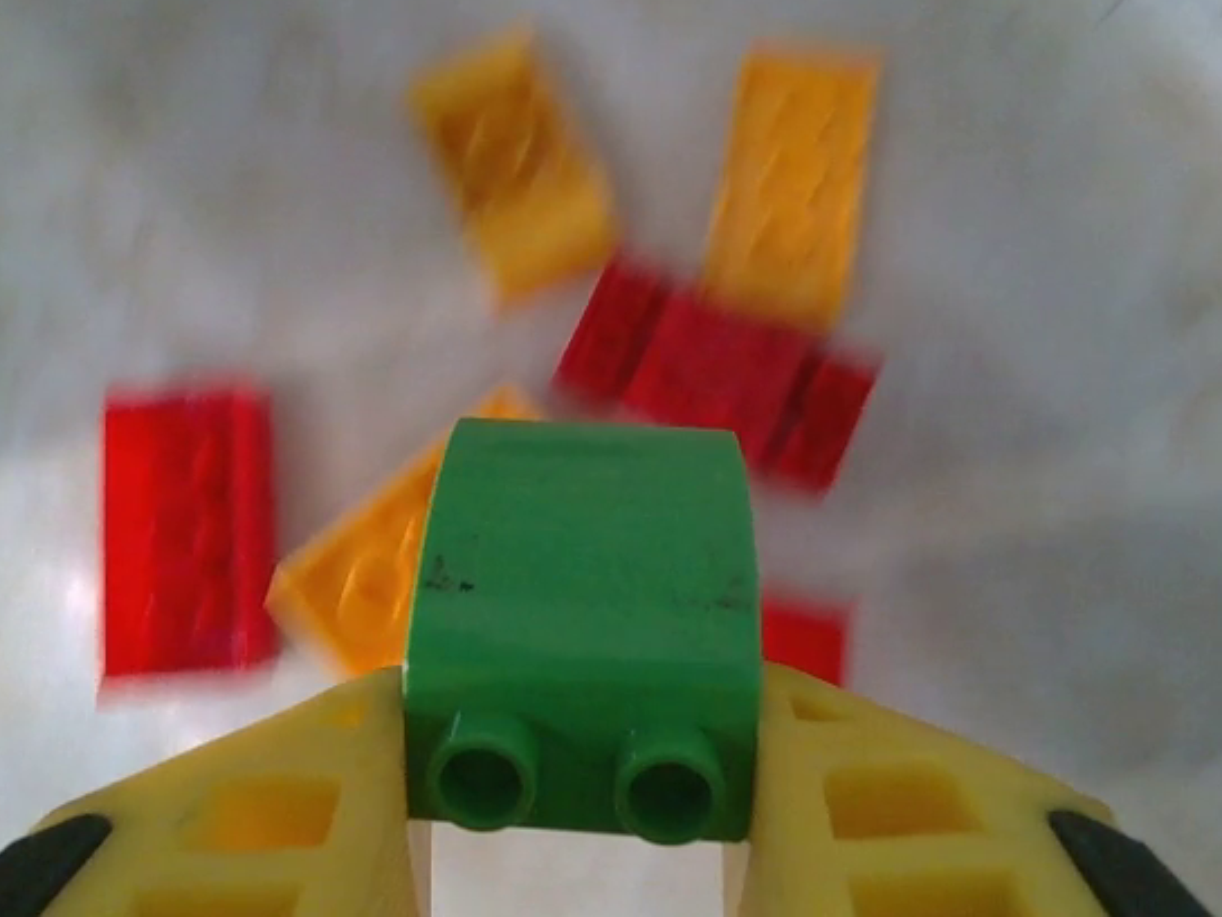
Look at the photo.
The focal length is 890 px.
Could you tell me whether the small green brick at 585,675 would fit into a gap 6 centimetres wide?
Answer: yes
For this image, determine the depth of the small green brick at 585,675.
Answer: 7.7 centimetres
